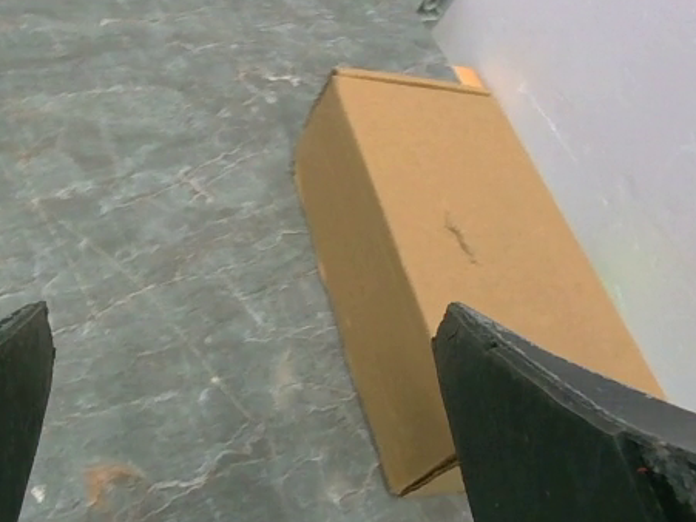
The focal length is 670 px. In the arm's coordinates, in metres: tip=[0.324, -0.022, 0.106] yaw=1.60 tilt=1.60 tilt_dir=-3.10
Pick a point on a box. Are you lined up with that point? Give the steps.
Box: pixel (437, 224)
Going straight down, the gripper lands at: (160, 479)
Offset right in the picture ≈ 0.092 m
Offset up in the picture ≈ 0.091 m
Picture right, in the arm's axes = (cos(yaw), sin(yaw)) = (cos(1.60), sin(1.60)) = (-0.029, 1.000)
Picture up, in the arm's axes = (-sin(yaw), cos(yaw)) = (-1.000, -0.029)
Move = offset right × picture right + offset up × picture up = 0.092 × (-0.029, 1.000) + 0.091 × (-1.000, -0.029) = (-0.094, 0.089) m
Goal = tip + move = (0.324, -0.022) + (-0.094, 0.089) = (0.230, 0.067) m
Length of the move = √((-0.094)² + 0.089²) = 0.129 m
Lined up (within 0.02 m)? 0.129 ≥ 0.02, so no
